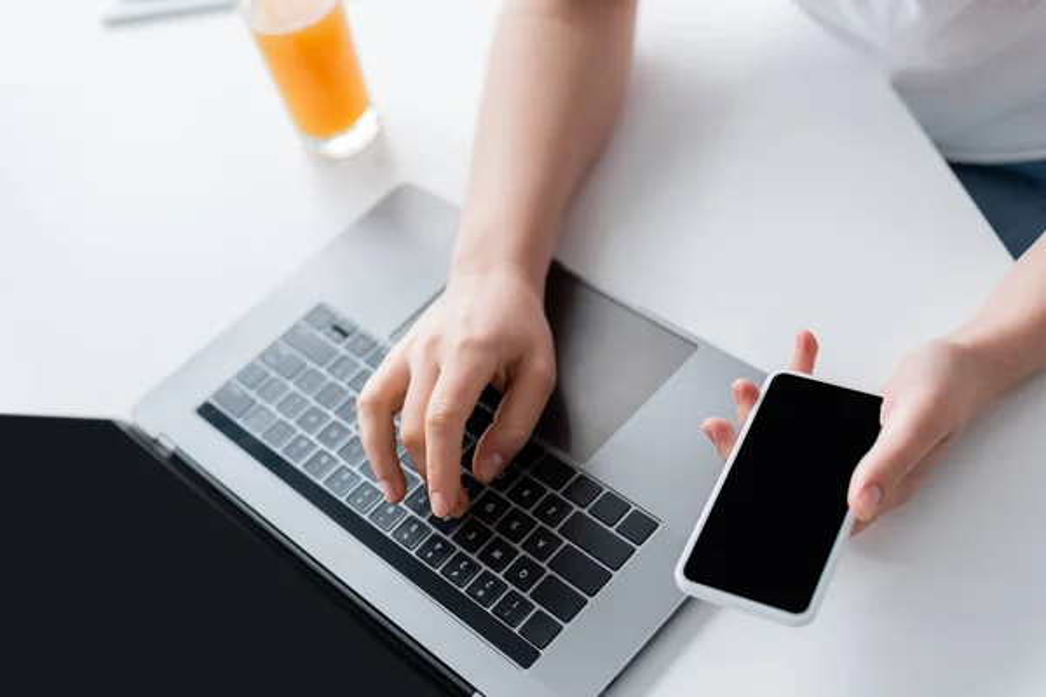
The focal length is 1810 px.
Physically, the laptop keyboard located at <448, 556> is about 250 millimeters in length.
The range from the camera to the laptop keyboard located at <448, 556> is 1063 millimeters.
